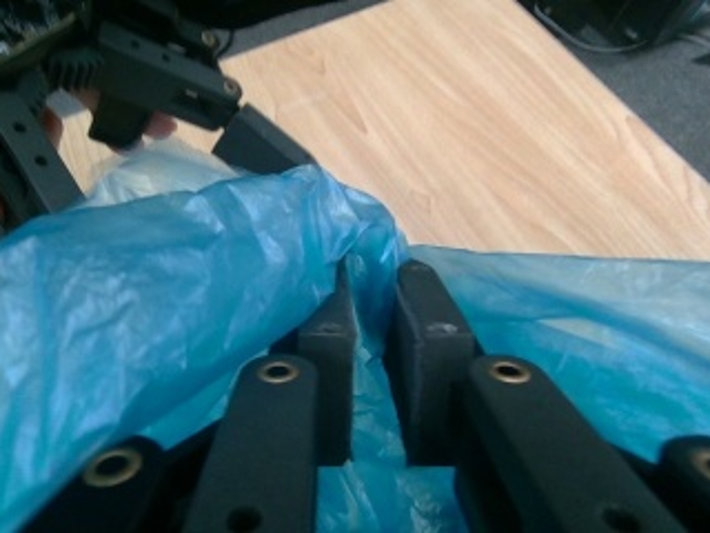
distance the point at (45,189) and the point at (493,245)
In cm, please. Just the number.
27.6
In terms of depth, which comes first from the camera: the point at (45,189) or the point at (506,25)?
point at (45,189)
Estimate the distance from the camera to the point at (136,89). In cm, please. Just the number.
15.2
Depth-wise, the point at (125,92) or the point at (493,245): which comes first?
point at (125,92)
The point at (380,118) or the point at (602,76), which one's closer?
point at (380,118)
Q: distance between the point at (506,25) and the point at (380,118), in cm? Just the number.
15.9
How far would I have to move to get from the point at (125,92) to the point at (136,89) in a straight line, in cm? Just the number.
0.4
